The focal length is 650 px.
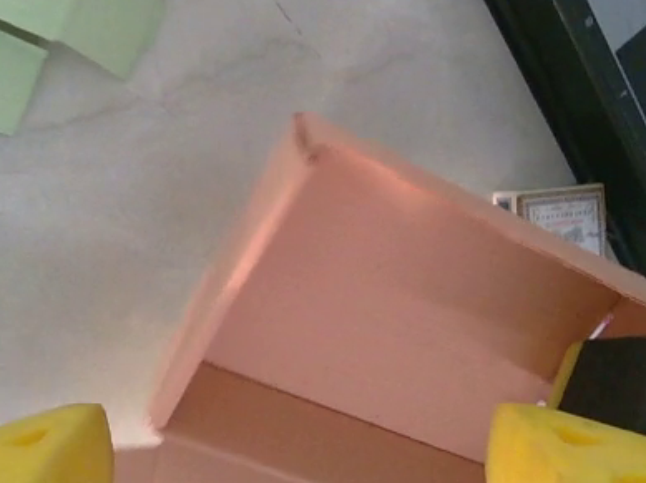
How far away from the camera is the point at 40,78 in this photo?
239 millimetres

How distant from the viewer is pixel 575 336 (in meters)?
0.255

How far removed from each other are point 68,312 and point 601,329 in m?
0.204

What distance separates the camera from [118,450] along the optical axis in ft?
0.830

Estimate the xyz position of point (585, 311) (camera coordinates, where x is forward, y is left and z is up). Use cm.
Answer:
(24.8, -9.7, -2.6)

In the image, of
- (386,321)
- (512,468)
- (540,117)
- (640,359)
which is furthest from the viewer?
(540,117)

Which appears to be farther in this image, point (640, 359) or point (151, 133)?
point (151, 133)

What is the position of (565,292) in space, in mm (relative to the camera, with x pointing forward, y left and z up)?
(242, -88, -18)

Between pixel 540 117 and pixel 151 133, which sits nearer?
pixel 151 133

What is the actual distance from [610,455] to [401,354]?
0.176 m

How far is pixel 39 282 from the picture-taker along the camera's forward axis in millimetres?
245

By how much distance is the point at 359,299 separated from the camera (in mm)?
236

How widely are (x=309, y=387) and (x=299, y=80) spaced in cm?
13.1

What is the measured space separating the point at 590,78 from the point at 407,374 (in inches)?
6.58

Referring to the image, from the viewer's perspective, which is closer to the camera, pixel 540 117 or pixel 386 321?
pixel 386 321

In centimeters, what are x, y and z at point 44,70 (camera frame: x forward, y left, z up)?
(23.9, 10.6, 6.5)

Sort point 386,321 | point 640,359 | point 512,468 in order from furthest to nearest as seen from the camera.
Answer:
1. point 386,321
2. point 640,359
3. point 512,468

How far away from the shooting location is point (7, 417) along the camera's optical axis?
0.244 metres

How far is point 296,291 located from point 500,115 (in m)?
0.165

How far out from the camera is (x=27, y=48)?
0.746 feet

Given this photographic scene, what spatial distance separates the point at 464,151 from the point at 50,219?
196 millimetres

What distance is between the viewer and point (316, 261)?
0.741 feet

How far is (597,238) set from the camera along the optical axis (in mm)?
341
